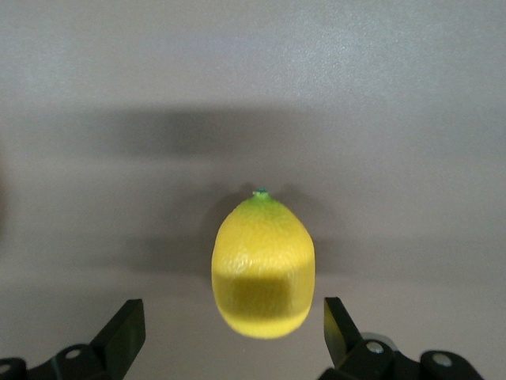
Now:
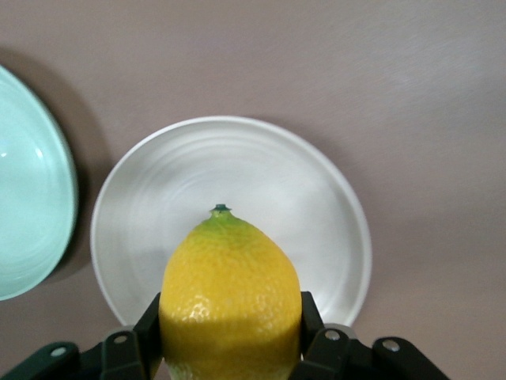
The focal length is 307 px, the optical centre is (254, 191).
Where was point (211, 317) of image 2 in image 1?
moved
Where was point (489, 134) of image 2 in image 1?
[94, 83]
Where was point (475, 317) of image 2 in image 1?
[106, 269]
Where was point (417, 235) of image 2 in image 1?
[42, 180]
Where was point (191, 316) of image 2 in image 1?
moved
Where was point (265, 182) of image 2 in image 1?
out of view
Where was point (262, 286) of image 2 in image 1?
moved
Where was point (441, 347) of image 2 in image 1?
[81, 295]
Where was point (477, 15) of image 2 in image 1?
out of view
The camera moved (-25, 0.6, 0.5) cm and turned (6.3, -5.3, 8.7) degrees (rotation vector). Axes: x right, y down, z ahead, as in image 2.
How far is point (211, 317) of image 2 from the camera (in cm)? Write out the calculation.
Same point in image 1: it moved, so can't triangulate
Depth by eye ≈ 10.6 cm
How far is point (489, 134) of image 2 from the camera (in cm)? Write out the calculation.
Same point in image 1: (94, 83)
Lens distortion: small
Without the rotation = (94, 83) rotated by (-6.3, 5.3, -8.7) degrees = (121, 145)
Parallax in x = 121 - 489 = -368 px
Pixels from centre = 121 - 254 = -133 px
Depth = (focal length × move right - pixels from centre × move ahead) / parallax = (307 × (-25) - (-133) × 0.5) / (-368) = (-7675 - (-66.5)) / (-368) = -7608.5 / (-368) = 20.7 cm
